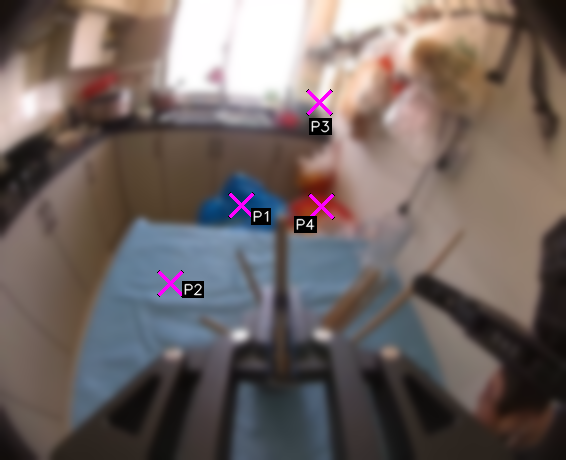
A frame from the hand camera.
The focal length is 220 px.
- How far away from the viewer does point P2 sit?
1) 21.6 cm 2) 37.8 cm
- 2) 37.8 cm
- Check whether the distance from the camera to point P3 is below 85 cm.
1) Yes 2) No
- 2) No
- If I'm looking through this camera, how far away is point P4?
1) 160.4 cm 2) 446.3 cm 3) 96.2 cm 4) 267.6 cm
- 3) 96.2 cm
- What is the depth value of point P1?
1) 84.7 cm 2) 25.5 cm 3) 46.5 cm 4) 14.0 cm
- 1) 84.7 cm
